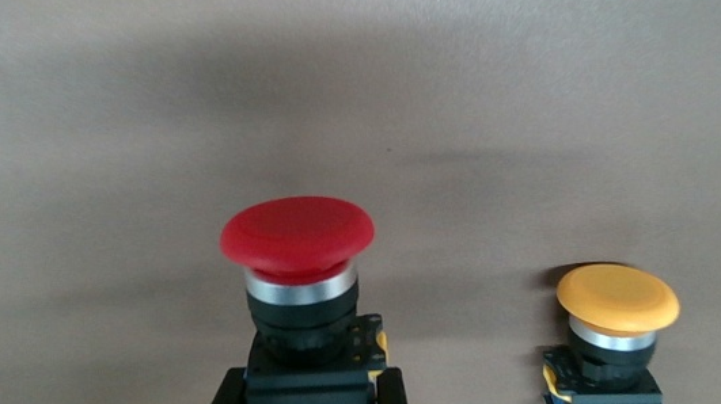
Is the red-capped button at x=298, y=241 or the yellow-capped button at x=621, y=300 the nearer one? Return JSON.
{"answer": "red-capped button"}
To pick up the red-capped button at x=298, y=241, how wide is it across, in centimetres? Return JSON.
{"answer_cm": 3.8}
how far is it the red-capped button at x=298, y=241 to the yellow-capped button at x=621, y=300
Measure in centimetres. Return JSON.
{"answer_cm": 12.0}
